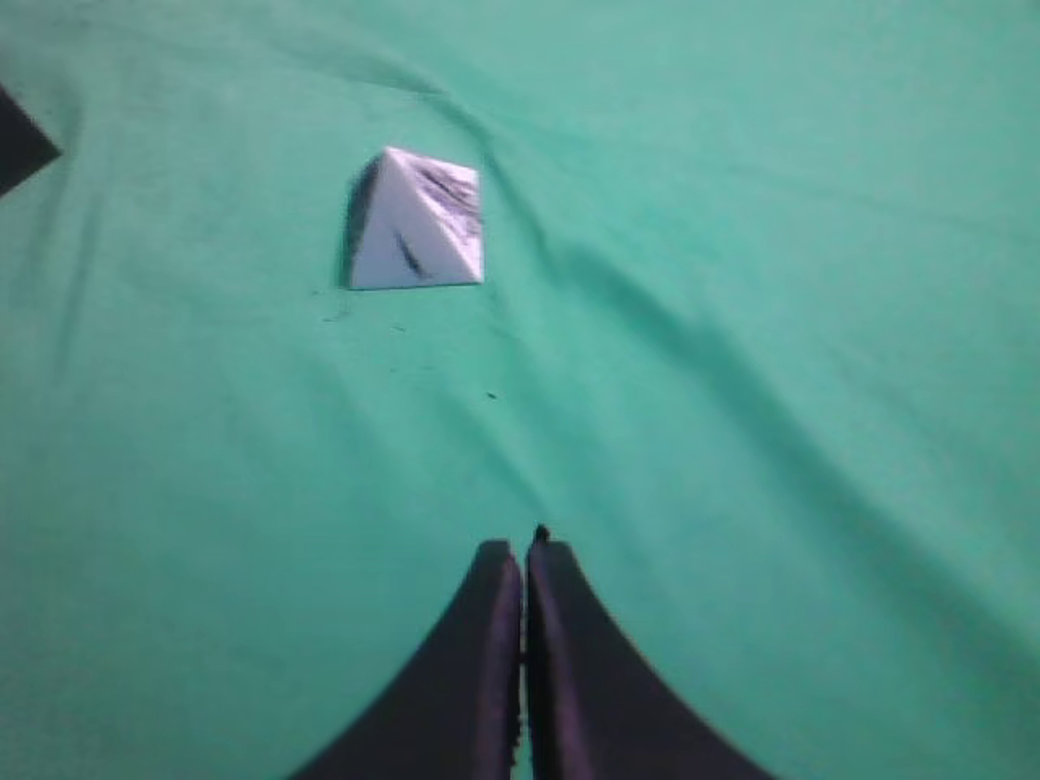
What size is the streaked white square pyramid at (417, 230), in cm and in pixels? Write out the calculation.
Actual size: about 5.8 cm
Edge pixels: (417, 155), (417, 286)
Size in the image = 286 - 155 = 131 px
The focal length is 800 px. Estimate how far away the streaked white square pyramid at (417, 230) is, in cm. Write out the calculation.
Depth = focal length * actual size / size in the image = 800 * 5.8 / 131 = 35.4 cm
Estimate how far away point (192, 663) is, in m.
0.299
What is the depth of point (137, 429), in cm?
33.6
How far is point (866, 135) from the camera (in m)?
0.395
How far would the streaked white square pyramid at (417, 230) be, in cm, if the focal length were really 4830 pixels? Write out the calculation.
Depth = focal length * actual size / size in the image = 4830 * 5.8 / 131 = 213.8 cm
